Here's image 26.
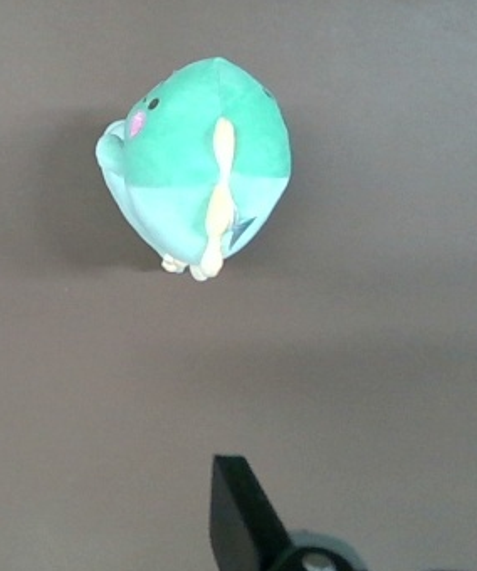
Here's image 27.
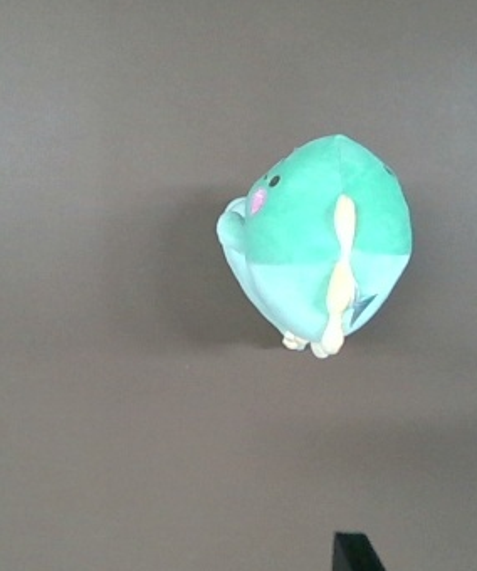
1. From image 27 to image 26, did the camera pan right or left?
right
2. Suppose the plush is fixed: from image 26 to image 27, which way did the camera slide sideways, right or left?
left
